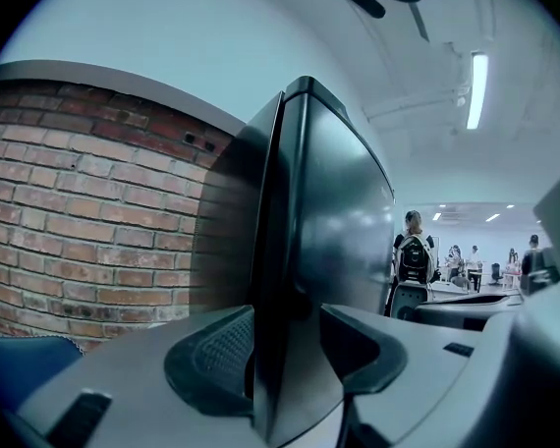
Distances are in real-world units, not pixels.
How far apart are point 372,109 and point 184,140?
214.2 cm

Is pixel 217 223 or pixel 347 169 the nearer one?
pixel 347 169

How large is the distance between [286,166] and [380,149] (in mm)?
2813

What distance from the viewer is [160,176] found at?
387 millimetres

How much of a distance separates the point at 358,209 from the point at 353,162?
4.7cm

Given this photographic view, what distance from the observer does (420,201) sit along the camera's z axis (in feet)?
7.283

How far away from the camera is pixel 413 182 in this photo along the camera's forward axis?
7.594 feet

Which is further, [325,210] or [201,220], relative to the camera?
[201,220]

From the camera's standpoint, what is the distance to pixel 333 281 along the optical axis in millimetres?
113

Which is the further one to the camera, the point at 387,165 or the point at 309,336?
the point at 387,165

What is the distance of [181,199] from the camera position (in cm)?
43.2

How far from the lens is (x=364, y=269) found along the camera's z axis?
0.142m

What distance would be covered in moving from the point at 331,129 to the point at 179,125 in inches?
21.41

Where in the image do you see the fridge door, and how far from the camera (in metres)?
[282,263], 0.096 metres

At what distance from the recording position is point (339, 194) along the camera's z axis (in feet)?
0.390

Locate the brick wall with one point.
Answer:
(79, 233)

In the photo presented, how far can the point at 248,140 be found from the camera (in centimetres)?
15.1

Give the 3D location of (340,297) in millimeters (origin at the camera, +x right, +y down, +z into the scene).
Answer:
(54, 65, 117)

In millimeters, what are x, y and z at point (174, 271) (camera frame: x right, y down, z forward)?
(-337, 148, 406)
